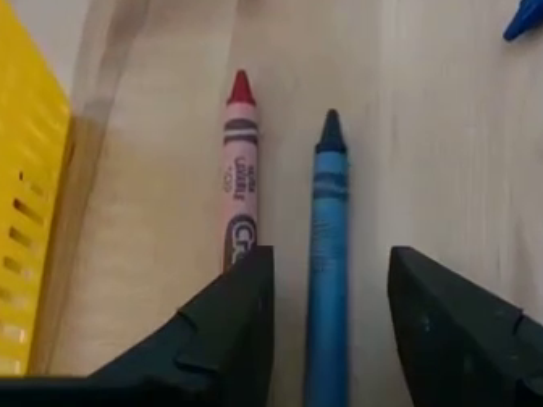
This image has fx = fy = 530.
Prompt: Checking: how far is the blue crayon located at (328, 272) from my camera right now? Use centimeters. Just the number.
Response: 11

Prompt: Are my finger tips less than 2 centimetres off from the red crayon located at (236, 188)?
Response: No

